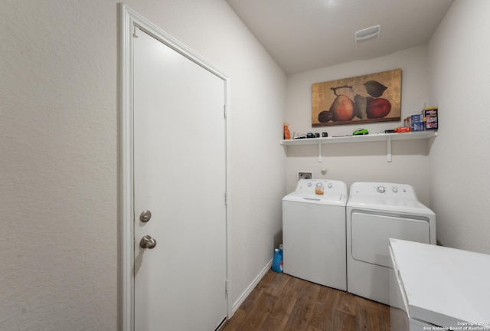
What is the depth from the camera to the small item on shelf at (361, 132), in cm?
237.1
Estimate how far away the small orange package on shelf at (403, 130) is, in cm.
212.2
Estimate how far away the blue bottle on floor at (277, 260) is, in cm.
234.8
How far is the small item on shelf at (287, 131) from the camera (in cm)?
284.6
